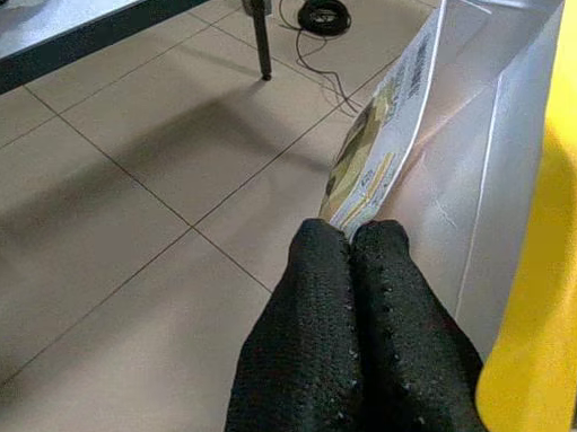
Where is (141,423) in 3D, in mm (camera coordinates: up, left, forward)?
(-355, 250, 800)

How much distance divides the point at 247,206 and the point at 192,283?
20.1cm

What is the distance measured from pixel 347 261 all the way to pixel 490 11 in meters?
0.069

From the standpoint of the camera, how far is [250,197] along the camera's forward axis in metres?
1.009

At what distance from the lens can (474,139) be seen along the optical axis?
10.2 cm

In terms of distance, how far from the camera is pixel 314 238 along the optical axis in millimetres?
84

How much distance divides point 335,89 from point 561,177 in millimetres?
1167

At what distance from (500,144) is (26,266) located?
3.429 feet

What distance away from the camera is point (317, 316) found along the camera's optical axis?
6.2cm

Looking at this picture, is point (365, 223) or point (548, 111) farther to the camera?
point (365, 223)

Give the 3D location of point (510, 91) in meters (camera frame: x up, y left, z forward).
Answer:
(0.026, -0.047, 0.093)

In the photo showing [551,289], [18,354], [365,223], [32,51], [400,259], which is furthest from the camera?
[18,354]

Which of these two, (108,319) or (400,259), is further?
(108,319)

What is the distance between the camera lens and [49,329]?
0.896 metres

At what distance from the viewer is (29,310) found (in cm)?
91.5

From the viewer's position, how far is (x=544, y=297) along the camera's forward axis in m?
0.058

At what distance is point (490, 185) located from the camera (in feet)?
0.290

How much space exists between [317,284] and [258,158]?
1.013 metres

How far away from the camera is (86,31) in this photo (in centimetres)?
22.2

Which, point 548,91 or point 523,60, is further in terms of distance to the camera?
point 523,60

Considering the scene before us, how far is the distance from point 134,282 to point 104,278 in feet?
0.213

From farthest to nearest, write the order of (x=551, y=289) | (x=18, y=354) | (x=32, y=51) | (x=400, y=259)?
(x=18, y=354) → (x=32, y=51) → (x=400, y=259) → (x=551, y=289)

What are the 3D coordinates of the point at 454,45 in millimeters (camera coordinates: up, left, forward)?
(42, -41, 108)
